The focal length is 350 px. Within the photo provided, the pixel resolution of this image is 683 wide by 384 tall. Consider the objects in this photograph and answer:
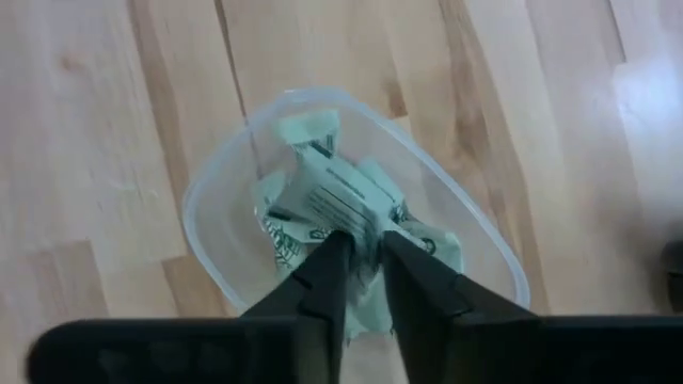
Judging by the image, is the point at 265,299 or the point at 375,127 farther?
the point at 375,127

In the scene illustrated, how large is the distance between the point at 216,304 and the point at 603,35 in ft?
0.897

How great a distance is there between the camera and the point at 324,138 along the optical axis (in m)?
0.144

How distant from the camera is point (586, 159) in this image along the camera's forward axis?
206 millimetres

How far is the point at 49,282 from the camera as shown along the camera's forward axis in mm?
168

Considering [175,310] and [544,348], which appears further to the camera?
[175,310]

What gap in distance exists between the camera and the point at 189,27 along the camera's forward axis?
0.180 metres

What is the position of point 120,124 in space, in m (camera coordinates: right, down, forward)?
(-0.110, -0.033, 0.174)

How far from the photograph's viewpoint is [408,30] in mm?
195

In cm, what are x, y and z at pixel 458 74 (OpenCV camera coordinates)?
(6.8, -6.6, 19.8)

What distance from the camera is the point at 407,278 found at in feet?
0.266

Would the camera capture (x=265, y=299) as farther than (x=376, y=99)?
No

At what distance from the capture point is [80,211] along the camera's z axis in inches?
6.71

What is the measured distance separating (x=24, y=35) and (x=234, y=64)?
10.1 centimetres

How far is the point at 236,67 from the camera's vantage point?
0.598 feet

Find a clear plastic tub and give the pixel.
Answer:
[209,209]

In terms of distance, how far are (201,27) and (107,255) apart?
0.126 m

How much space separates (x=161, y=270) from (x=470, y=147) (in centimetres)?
17.8
